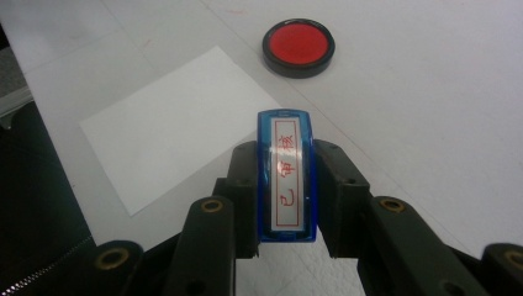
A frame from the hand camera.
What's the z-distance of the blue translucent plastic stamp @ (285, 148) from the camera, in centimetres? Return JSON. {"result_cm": 9.2}
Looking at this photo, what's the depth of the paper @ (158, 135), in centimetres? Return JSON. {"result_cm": 22.8}
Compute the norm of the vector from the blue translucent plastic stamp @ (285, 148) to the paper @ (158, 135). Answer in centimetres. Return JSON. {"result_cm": 16.7}
